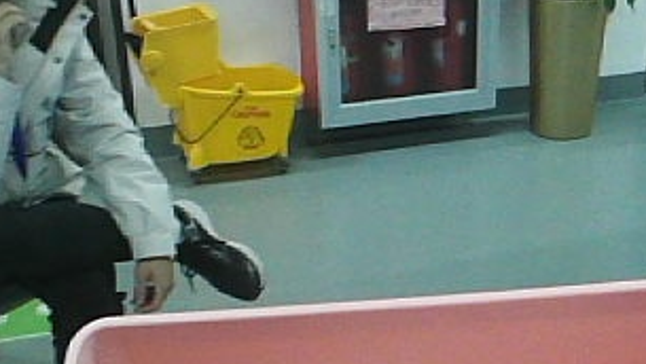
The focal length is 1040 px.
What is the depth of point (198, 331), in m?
0.403
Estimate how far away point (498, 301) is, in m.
0.402
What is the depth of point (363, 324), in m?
0.407
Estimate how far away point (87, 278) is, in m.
1.809
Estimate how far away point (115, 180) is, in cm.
188.3
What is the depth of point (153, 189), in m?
1.876
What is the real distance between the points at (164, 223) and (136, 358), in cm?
150.6
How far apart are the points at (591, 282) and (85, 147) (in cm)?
173.6
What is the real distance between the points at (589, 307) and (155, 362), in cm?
17.5
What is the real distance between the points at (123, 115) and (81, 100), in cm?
7.7
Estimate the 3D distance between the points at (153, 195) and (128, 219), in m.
0.061
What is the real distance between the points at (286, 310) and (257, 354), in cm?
3.0
